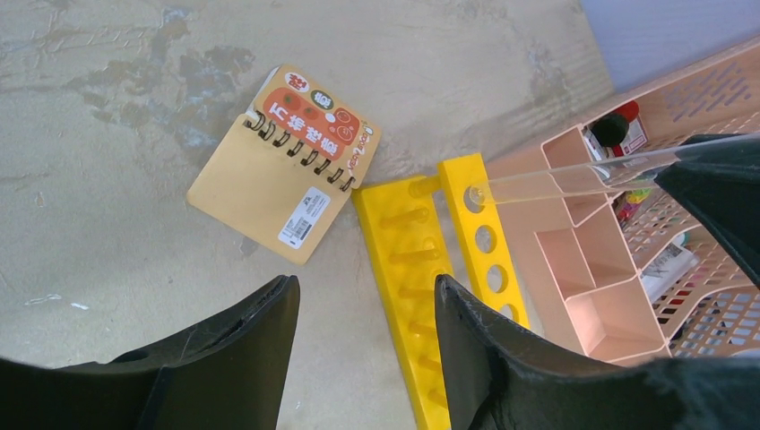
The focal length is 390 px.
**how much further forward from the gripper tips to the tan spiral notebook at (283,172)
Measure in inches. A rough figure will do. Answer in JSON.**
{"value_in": 6}

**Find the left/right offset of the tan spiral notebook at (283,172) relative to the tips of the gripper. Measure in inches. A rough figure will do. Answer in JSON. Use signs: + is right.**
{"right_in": -3}

